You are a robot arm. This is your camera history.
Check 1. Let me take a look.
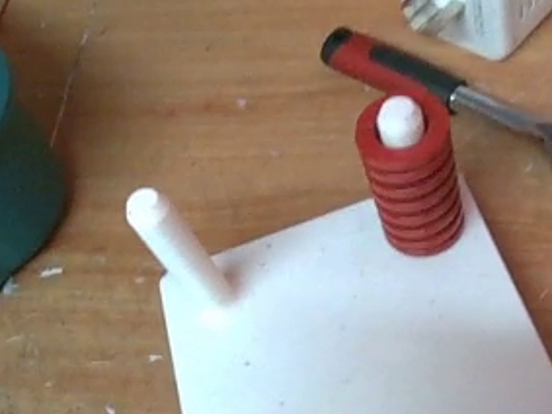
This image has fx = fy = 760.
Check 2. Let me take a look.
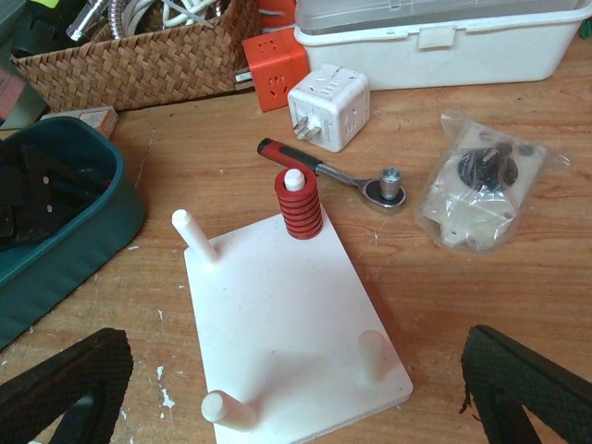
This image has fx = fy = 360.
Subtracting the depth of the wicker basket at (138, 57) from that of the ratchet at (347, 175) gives -0.069 m.
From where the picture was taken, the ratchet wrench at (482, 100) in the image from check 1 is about 0.302 m away.
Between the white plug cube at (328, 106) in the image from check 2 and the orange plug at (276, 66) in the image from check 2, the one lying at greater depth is the orange plug.
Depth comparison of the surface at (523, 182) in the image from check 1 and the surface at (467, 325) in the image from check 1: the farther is the surface at (523, 182) in the image from check 1.
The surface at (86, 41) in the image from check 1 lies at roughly 0.416 m from the camera.
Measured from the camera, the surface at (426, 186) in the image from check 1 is 0.235 m away.
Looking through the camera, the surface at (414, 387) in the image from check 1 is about 0.235 m away.
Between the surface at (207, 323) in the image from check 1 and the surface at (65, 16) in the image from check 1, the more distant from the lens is the surface at (65, 16) in the image from check 1.
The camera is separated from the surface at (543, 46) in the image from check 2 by 0.330 m.
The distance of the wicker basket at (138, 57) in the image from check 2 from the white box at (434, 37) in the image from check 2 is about 0.304 m.
